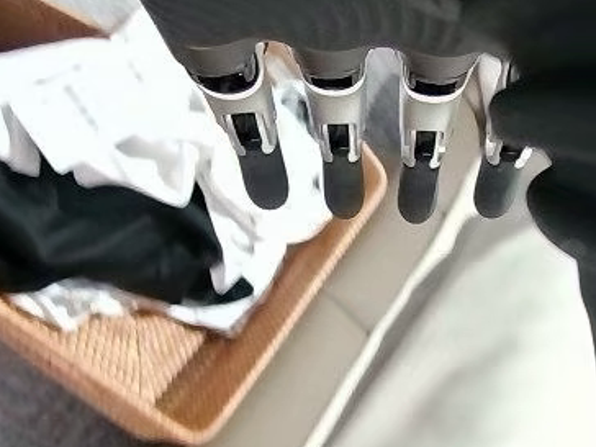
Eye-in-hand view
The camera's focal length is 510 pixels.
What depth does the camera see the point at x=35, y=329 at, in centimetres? 39.1 cm
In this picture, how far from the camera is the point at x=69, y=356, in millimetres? 397 mm
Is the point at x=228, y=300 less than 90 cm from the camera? yes
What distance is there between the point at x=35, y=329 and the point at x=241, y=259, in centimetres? 17.9 cm
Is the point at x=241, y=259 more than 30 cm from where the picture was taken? yes
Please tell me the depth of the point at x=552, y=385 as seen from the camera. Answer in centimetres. 38.5 cm
